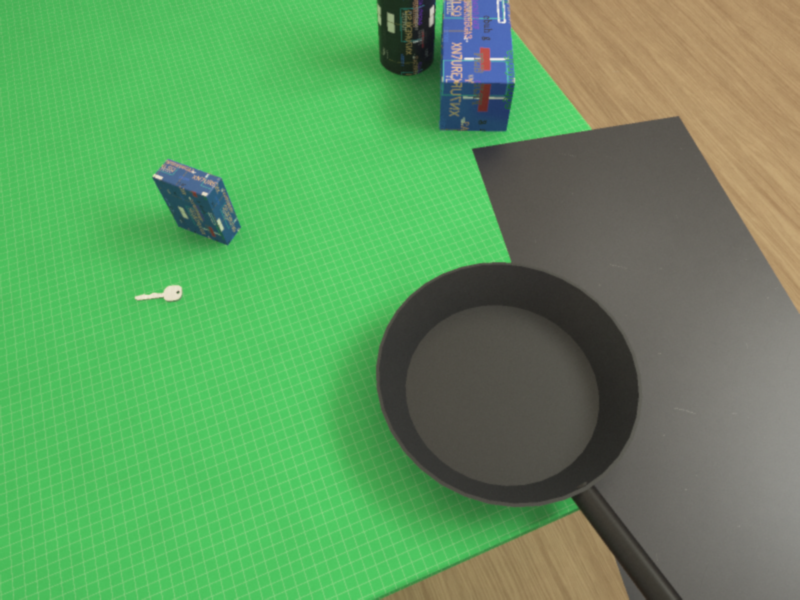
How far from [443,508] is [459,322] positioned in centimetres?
18.6

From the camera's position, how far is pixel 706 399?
1.922 feet

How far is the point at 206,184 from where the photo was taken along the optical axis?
62.2cm

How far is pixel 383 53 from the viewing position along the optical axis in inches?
31.80

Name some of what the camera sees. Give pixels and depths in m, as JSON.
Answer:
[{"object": "pan", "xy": [517, 395], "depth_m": 0.587}, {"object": "box", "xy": [476, 65], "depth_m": 0.721}]

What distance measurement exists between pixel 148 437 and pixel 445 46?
551mm

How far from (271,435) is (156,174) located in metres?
0.294

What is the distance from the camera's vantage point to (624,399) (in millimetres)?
555

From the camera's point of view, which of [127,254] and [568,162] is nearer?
[127,254]

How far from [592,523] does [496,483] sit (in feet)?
0.291

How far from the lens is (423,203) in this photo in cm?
71.4

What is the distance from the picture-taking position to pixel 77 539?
1.739 ft

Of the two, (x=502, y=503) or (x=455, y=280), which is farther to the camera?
(x=455, y=280)

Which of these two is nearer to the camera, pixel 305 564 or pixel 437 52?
pixel 305 564

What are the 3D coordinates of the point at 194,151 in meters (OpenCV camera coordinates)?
(-0.257, -0.186, 0.762)

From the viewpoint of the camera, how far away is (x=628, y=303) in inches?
25.23

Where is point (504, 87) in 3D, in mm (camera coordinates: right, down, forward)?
(122, -248, 711)

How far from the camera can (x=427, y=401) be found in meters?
0.585
